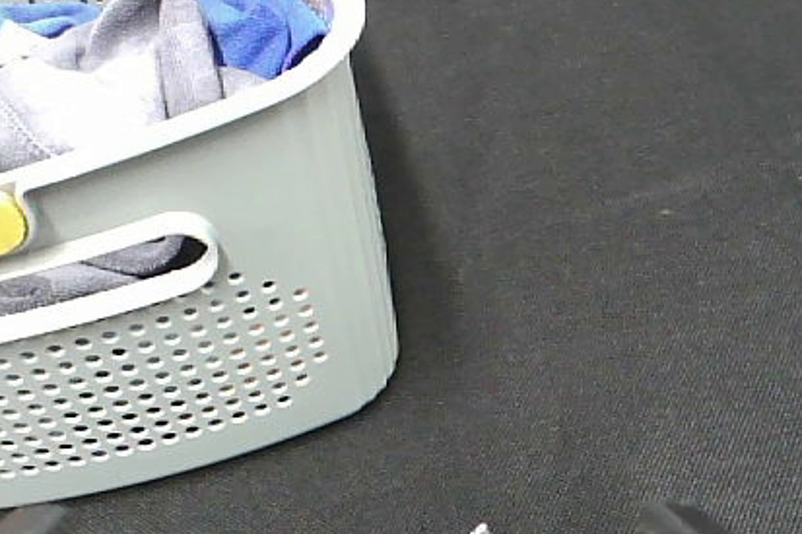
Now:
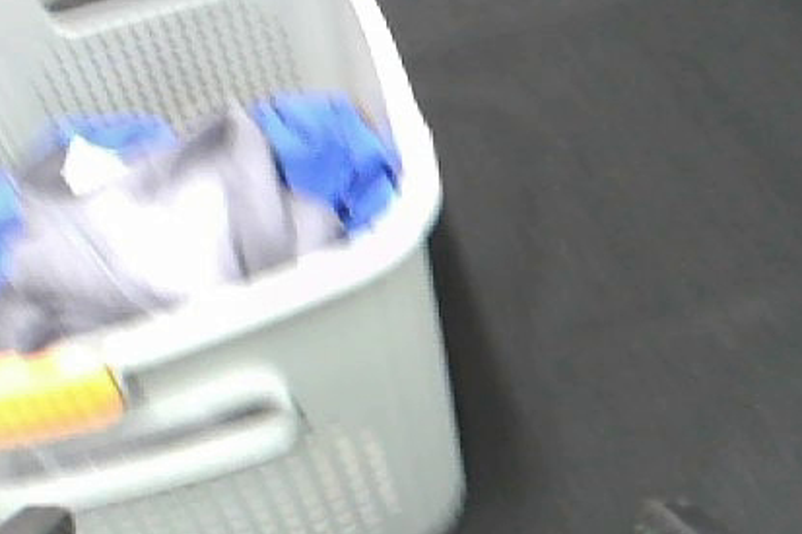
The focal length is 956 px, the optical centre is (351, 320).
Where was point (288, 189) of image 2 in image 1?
[221, 58]
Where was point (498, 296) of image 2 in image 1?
[439, 176]
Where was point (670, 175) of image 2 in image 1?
[616, 58]
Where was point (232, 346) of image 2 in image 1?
[140, 164]
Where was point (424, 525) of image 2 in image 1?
[356, 389]
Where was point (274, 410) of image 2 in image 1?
[190, 239]
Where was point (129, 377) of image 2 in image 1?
[30, 194]
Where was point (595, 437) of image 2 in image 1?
[531, 308]
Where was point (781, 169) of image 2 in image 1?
[727, 51]
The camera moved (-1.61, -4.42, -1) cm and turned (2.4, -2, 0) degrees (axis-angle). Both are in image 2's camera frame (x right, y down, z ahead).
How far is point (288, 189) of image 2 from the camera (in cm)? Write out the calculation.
Same point in image 1: (221, 58)
Lens distortion: small
Without the rotation = (221, 58) rotated by (-2.4, 2, 0) degrees = (256, 102)
Parallax in y = 102 - 189 = -87 px
Pixels from centre = 102 - 320 = -218 px
Depth = (focal length × move down - pixels from centre × move ahead) / parallax = (956 × (-4.42) - (-218) × (-1)) / (-87) = (-4225.52 - 218) / (-87) = -4443.52 / (-87) = 51.1 cm
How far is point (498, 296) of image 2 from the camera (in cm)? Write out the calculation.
Same point in image 1: (439, 176)
Lens distortion: small
Without the rotation = (439, 176) rotated by (-2.4, 2, 0) degrees = (472, 216)
Parallax in y = 216 - 296 = -80 px
Pixels from centre = 216 - 320 = -104 px
Depth = (focal length × move down - pixels from centre × move ahead) / parallax = (956 × (-4.42) - (-104) × (-1)) / (-80) = (-4225.52 - 104) / (-80) = -4329.52 / (-80) = 54.1 cm
